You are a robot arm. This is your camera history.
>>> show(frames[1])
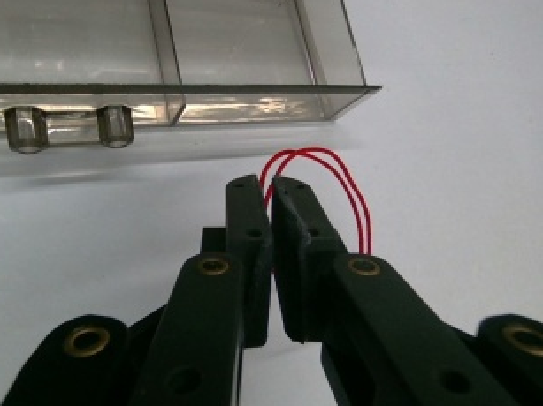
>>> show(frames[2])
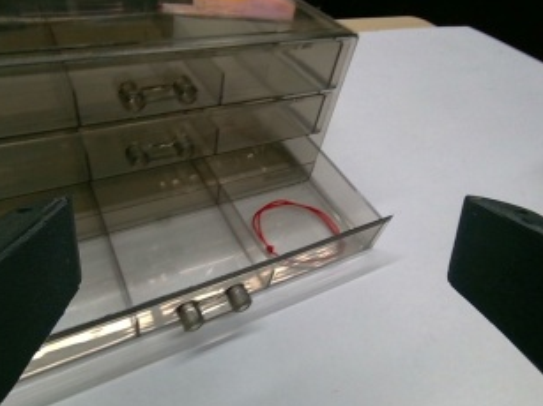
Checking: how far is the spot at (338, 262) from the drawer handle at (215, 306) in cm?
8.6
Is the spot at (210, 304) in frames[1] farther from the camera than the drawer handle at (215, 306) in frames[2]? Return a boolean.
False
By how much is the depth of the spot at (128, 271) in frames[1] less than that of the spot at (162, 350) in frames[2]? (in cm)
5.4
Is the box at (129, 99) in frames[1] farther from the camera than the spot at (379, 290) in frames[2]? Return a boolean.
False
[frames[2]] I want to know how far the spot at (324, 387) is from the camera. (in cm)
18.1
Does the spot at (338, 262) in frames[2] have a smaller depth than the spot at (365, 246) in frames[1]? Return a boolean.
False
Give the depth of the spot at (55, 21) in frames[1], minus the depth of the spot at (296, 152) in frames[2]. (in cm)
-15.3
